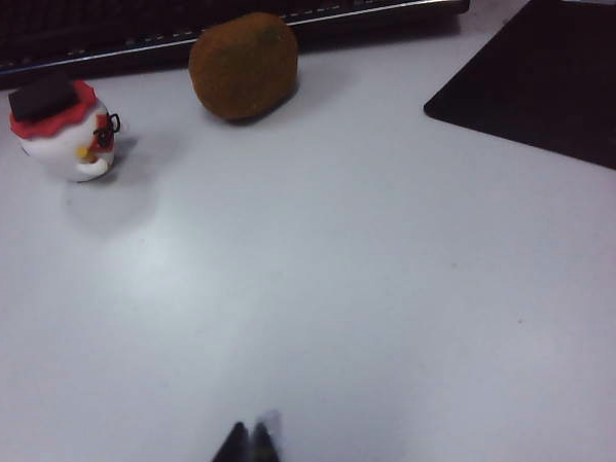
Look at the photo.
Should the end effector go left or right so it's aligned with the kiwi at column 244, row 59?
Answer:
left
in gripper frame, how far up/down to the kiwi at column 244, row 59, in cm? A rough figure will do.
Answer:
up by 3 cm
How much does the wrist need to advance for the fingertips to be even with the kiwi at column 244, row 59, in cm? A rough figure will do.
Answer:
23 cm
